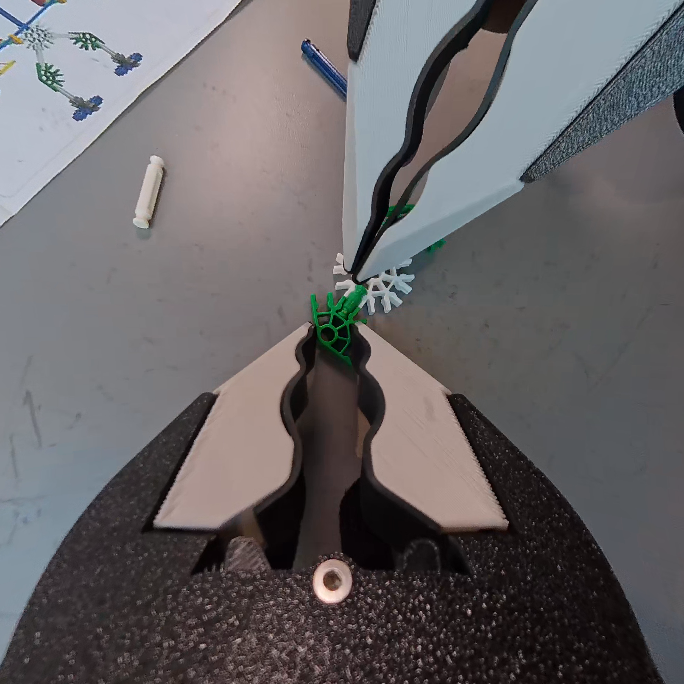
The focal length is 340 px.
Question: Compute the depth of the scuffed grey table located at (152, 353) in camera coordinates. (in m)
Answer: 0.142 metres

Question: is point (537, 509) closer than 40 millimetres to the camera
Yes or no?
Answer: no

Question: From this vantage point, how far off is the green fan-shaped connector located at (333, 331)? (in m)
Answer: 0.155 metres

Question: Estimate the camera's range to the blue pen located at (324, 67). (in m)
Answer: 0.189 metres

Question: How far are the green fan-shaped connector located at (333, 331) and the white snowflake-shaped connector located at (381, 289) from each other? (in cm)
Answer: 3.2 centimetres

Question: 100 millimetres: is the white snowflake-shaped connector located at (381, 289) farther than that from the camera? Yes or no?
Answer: yes

